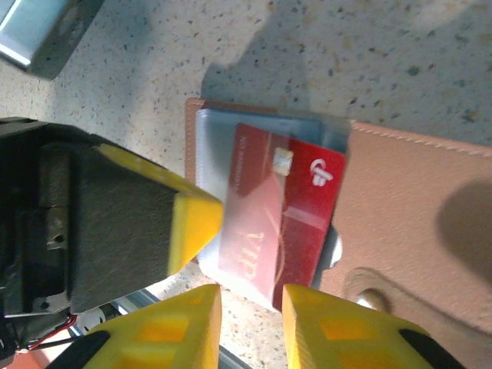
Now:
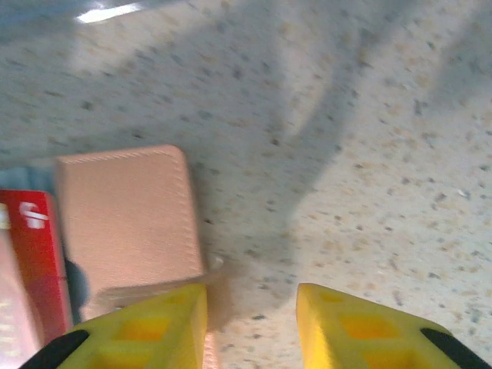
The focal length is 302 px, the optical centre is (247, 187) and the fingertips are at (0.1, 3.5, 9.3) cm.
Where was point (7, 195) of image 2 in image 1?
[300, 147]
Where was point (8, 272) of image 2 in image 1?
[272, 211]
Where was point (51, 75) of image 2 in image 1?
[383, 29]
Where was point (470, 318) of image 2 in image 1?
out of view
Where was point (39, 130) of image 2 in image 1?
[344, 86]
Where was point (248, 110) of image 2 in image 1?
out of view
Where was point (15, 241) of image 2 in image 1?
[288, 188]
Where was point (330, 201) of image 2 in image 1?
out of view
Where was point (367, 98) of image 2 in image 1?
out of view
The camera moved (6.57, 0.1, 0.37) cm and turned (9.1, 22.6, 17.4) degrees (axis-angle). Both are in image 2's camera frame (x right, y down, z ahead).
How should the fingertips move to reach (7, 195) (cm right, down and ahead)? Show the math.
In image 1: (300, 147)
Lens distortion: small
Without the rotation = (300, 147) rotated by (-9.1, -22.6, -17.4) degrees = (174, 199)
Disparity in x = 174 − 7 = 167 px
Pixels from centre = 174 − 247 = -73 px
Depth = (focal length × move right − pixels from centre × move ahead) ÷ disparity = (302 × 6.57 − (-73) × 0.37) ÷ 167 = (1984.14 − (-27.01)) ÷ 167 = 2011.15 ÷ 167 = 12.0 cm
Right of the camera ≈ -9.7 cm
Down from the camera ≈ 0.3 cm
From the fingertips = (right, down, depth) − fingertips = (-9.7, 0.3, 12.0) − (0.1, 3.5, 9.3) = (-9.8, -3.2, 2.7) cm
Between the fingers? no
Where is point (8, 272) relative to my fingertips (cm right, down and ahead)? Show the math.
In image 1: (272, 211)
Lens distortion: small
Without the rotation = (272, 211) rotated by (-9.1, -22.6, -17.4) degrees = (165, 272)
Disparity in x = 165 − 8 = 157 px
Pixels from centre = 165 − 247 = -82 px
Depth = (focal length × move right − pixels from centre × move ahead) ÷ disparity = (302 × 6.57 − (-82) × 0.37) ÷ 157 = (1984.14 − (-30.34)) ÷ 157 = 2014.48 ÷ 157 = 12.8 cm
Right of the camera ≈ -10.3 cm
Down from the camera ≈ 3.6 cm
From the fingertips = (right, down, depth) − fingertips = (-10.3, 3.6, 12.8) − (0.1, 3.5, 9.3) = (-10.4, 0.1, 3.5) cm
Between the fingers? no
